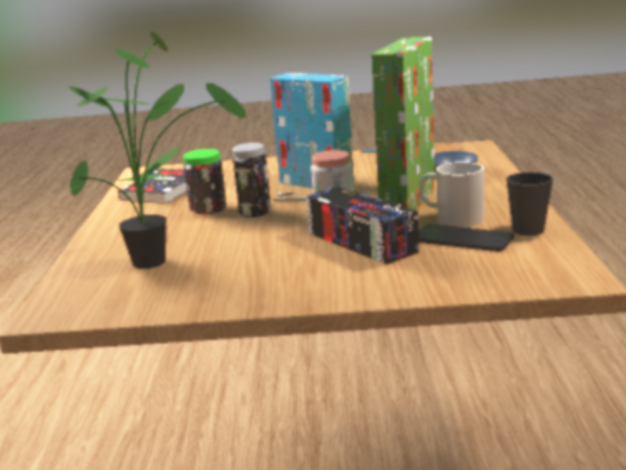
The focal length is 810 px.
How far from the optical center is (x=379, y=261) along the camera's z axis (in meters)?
1.277

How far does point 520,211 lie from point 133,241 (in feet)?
2.067

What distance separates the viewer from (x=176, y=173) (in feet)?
5.855

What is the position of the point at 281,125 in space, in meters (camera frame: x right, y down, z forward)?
(-0.065, -0.227, 1.671)

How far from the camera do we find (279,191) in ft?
5.485

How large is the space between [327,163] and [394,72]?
19.4 centimetres

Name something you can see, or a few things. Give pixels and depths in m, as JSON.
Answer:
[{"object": "mug", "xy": [457, 193], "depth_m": 1.375}, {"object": "phone", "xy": [465, 238], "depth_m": 1.325}, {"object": "box", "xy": [364, 225], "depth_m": 1.283}, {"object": "jar", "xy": [205, 181], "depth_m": 1.539}]

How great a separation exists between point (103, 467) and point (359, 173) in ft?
3.124

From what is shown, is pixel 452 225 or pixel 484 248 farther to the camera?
pixel 452 225

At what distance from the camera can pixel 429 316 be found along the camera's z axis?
112.0 cm

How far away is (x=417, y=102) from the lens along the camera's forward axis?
4.742ft

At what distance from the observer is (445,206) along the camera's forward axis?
4.577 ft

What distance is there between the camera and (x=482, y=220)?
55.55 inches

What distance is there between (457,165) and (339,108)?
0.940 feet

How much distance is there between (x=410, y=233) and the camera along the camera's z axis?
1279mm

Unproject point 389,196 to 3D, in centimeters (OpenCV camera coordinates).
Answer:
(13.6, -6.8, 144.1)

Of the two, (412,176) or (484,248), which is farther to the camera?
(412,176)
